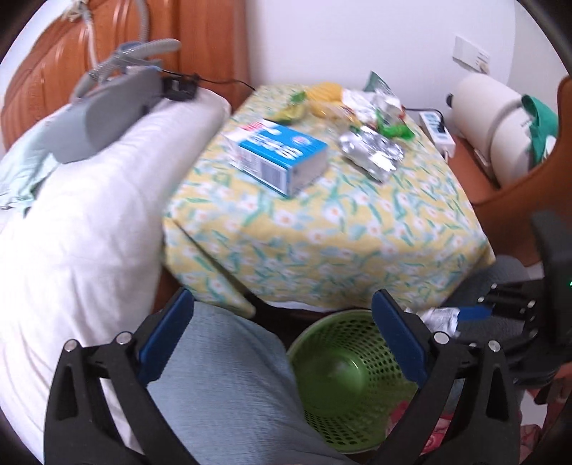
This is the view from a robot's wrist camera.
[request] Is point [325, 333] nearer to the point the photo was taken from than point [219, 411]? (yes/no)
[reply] no
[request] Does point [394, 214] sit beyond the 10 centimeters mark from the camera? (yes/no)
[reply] yes
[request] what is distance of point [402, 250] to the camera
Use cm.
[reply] 21.1
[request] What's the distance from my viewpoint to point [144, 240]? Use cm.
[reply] 19.9
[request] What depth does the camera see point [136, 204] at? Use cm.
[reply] 19.7
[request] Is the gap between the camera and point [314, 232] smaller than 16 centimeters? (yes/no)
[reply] no
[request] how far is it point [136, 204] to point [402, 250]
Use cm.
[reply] 28.9
